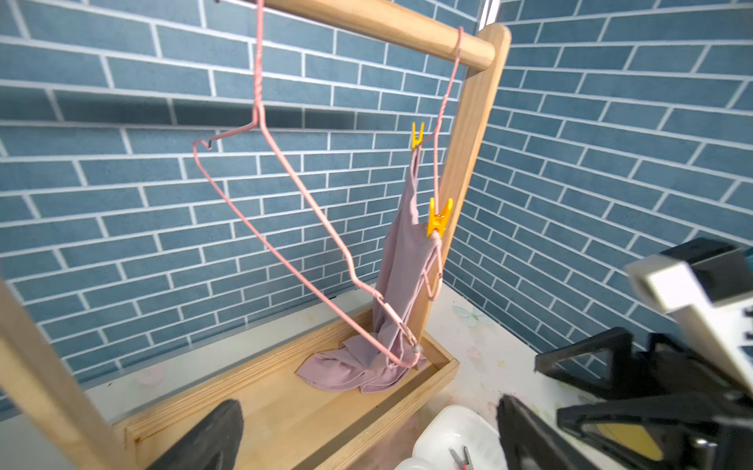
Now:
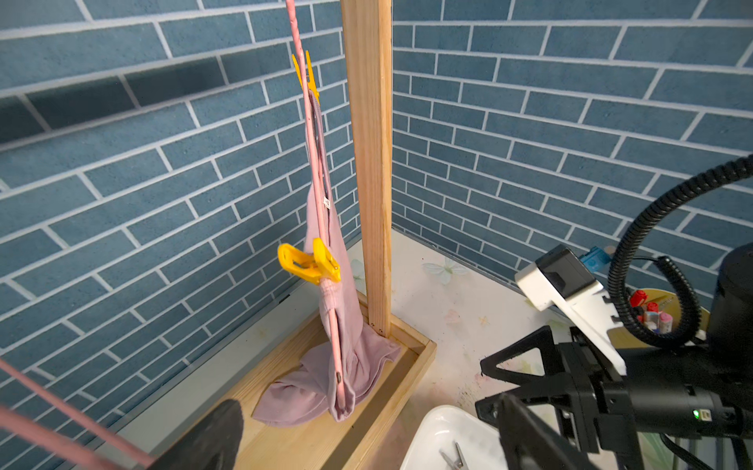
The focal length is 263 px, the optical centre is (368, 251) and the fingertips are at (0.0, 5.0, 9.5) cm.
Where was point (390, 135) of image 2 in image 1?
[468, 182]
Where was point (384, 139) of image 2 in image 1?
[464, 184]
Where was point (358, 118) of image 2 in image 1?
[449, 167]
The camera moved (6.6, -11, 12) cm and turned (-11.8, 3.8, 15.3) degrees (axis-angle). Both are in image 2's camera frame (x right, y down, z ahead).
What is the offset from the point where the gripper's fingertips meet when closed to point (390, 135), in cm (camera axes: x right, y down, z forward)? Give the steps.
Same point in image 1: (468, 182)
Lens distortion: small
With the camera's turn undone = (468, 182) rotated by (11.8, -3.8, -15.3) degrees = (426, 98)
Shift in y = 98 − 135 = -37 px
Pixels from centre = 98 − 251 = -153 px
Depth = (focal length × move down − pixels from centre × move ahead) / shift = (263 × (-11) − (-153) × 12) / (-37) = (-2893 − (-1836)) / (-37) = -1057 / (-37) = 28.6 cm
Right of the camera ≈ 2.4 cm
Down from the camera ≈ -11.8 cm
From the fingertips = (right, down, depth) − fingertips = (2.4, -11.8, 28.6) − (0.0, 5.0, 9.5) = (2.4, -16.8, 19.1) cm
Is that point where the fingertips would close? no
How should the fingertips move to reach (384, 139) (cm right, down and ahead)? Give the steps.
Same point in image 1: (464, 184)
Lens distortion: small
With the camera's turn undone = (464, 184) rotated by (11.8, -3.8, -15.3) degrees = (422, 102)
Shift in x = 422 − 384 = 38 px
Pixels from centre = 422 − 368 = 54 px
Depth = (focal length × move right − pixels from centre × move ahead) / shift = (263 × 6.6 − 54 × 12) / 38 = (1735.8 − 648) / 38 = 1087.8 / 38 = 28.6 cm
Right of the camera ≈ 1.8 cm
Down from the camera ≈ -11.5 cm
From the fingertips = (right, down, depth) − fingertips = (1.8, -11.5, 28.6) − (0.0, 5.0, 9.5) = (1.8, -16.5, 19.1) cm
Is that point where the fingertips would close? no
